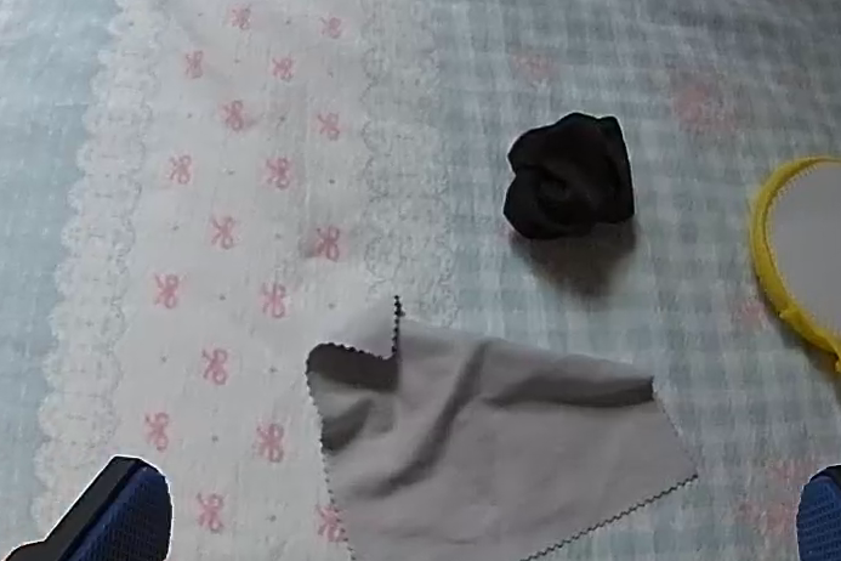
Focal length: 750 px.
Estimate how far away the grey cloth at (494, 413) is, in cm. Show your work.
Physical size ≈ 13.8 cm
Opposite edges: (329, 483), (617, 363)
Apparent size = sqrt((617 - 329)^2 + (483 - 363)^2) = 312 px
Depth = focal length * physical size / apparent size = 750 * 13.8 / 312 = 33.2 cm
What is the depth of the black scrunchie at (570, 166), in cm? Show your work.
Physical size ≈ 5.6 cm
Opposite edges: (512, 182), (629, 167)
Apparent size = sqrt((629 - 512)^2 + (182 - 167)^2) = 118 px
Depth = focal length * physical size / apparent size = 750 * 5.6 / 118 = 35.6 cm
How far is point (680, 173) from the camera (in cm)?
39.8
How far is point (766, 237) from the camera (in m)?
0.378
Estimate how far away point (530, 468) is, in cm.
31.2
